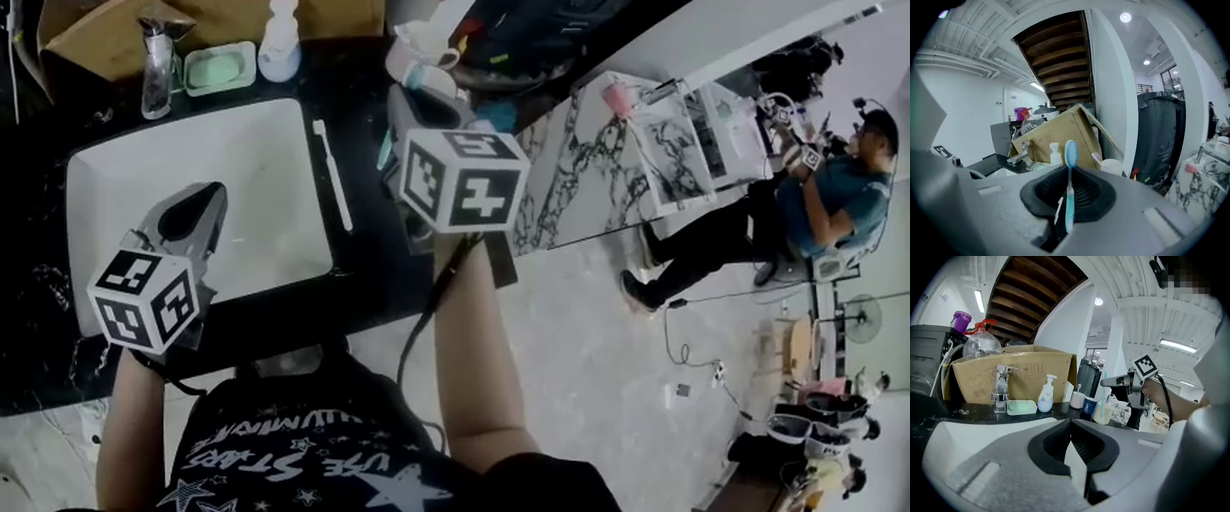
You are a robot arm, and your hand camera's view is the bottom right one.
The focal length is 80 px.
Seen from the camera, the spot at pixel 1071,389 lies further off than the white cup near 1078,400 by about 16.3 inches.
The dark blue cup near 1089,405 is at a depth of 15.0 inches.
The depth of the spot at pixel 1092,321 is 108.8 inches.
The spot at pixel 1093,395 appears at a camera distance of 59.9 inches.
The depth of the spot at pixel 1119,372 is 143.1 inches.
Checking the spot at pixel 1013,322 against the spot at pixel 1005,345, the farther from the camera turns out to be the spot at pixel 1013,322.
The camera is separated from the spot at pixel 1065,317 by 40.8 inches.
